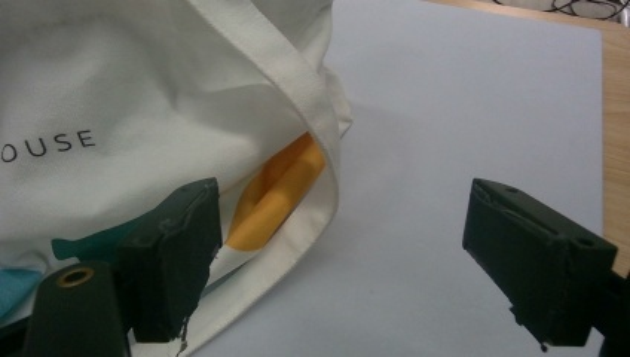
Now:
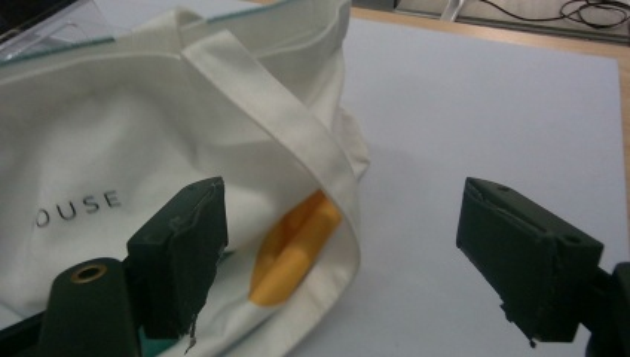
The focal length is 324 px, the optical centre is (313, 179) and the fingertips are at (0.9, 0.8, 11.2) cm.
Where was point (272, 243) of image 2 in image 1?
[253, 192]
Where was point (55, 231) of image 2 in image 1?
[23, 167]
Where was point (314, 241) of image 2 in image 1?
[295, 187]
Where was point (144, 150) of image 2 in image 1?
[121, 90]
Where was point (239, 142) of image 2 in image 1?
[221, 88]
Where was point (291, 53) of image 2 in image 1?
out of view
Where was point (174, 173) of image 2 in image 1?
[153, 117]
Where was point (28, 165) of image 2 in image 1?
out of view
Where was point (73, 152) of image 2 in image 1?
[44, 85]
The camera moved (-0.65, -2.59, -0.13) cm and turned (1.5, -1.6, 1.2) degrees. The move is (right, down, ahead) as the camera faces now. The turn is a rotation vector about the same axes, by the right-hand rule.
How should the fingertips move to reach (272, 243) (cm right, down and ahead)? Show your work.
Same point in image 1: (253, 192)
Lens distortion: small
With the camera's turn undone = (253, 192) rotated by (-1.5, 1.6, -1.2) degrees = (263, 202)
Parallax in y = 202 - 243 = -41 px
Pixels from centre = 202 - 179 = 23 px
Depth = (focal length * move down - pixels from centre * move ahead) / parallax = (324 * (-2.59) - 23 * (-0.13)) / (-41) = (-839.16 - (-2.99)) / (-41) = -836.17 / (-41) = 20.4 cm
Right of the camera = (x - centre x) * depth / focal length = (272 - 313) * 20.4 / 324 = -2.6 cm
Down from the camera = (y - centre y) * depth / focal length = (243 - 179) * 20.4 / 324 = 4.0 cm
From the fingertips = (right, down, depth) - fingertips = (-2.6, 4.0, 20.4) - (0.9, 0.8, 11.2) = (-3.5, 3.2, 9.2) cm
If I closed now, would that point be between the fingertips? no
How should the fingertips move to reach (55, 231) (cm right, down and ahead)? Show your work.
Same point in image 1: (23, 167)
Lens distortion: small
With the camera's turn undone = (23, 167) rotated by (-1.5, 1.6, -1.2) degrees = (39, 182)
Parallax in y = 182 - 231 = -49 px
Pixels from centre = 182 - 179 = 3 px
Depth = (focal length * move down - pixels from centre * move ahead) / parallax = (324 * (-2.59) - 3 * (-0.13)) / (-49) = (-839.16 - (-0.39)) / (-49) = -838.77 / (-49) = 17.1 cm
Right of the camera: about -13.8 cm
Down from the camera: about 2.8 cm
From the fingertips = (right, down, depth) - fingertips = (-13.8, 2.8, 17.1) - (0.9, 0.8, 11.2) = (-14.7, 2.0, 5.9) cm
If I closed now, would that point be between the fingertips? no
